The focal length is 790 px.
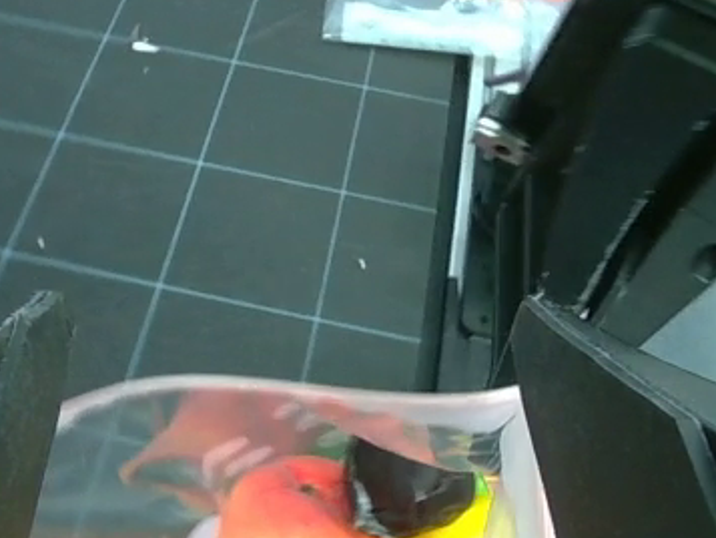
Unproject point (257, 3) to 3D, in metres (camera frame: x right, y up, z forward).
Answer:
(-0.087, 0.230, 0.664)

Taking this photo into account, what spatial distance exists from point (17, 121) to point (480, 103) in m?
0.36

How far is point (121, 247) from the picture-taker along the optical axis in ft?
1.76

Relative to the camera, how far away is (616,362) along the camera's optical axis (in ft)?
0.36

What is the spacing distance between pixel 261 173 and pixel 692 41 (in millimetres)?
454

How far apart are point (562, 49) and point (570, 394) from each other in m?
0.09

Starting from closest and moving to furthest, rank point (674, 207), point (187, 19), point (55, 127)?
1. point (674, 207)
2. point (55, 127)
3. point (187, 19)

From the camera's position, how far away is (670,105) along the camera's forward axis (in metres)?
0.16

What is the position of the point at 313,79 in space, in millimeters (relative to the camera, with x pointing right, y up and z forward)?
(-36, 154, 630)

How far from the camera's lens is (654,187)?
174mm

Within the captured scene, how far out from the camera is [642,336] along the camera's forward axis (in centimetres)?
19.0

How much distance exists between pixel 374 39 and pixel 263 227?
20.5 cm

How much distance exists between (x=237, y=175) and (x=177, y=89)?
0.10 m

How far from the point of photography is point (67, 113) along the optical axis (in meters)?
0.58

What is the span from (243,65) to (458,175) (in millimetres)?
196

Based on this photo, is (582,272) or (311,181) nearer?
(582,272)

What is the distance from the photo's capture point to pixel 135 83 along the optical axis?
607 mm

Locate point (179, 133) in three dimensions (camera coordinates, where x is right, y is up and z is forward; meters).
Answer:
(-0.137, 0.103, 0.590)

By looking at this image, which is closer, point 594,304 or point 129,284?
point 594,304

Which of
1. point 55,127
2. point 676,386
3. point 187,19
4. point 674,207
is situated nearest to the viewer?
point 676,386

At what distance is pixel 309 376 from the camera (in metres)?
0.51

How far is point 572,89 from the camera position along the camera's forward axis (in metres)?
0.19
